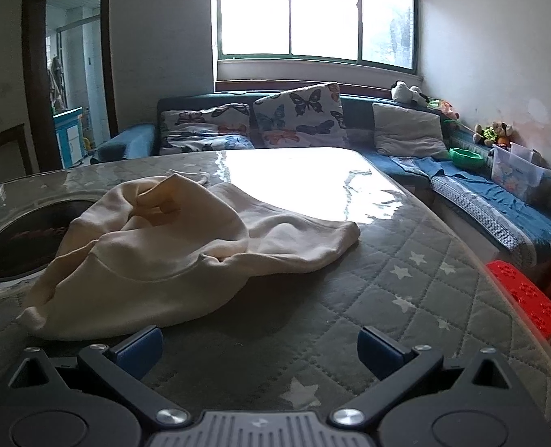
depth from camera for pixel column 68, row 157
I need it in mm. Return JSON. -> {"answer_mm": 2751}
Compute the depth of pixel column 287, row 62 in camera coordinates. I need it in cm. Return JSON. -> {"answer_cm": 253.7}
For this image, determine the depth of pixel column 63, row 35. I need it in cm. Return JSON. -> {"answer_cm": 273.5}
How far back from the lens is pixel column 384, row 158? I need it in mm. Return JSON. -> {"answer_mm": 1890}
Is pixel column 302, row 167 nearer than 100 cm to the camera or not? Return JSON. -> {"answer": true}
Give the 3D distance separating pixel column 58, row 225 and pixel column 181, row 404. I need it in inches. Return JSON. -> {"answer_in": 14.5}
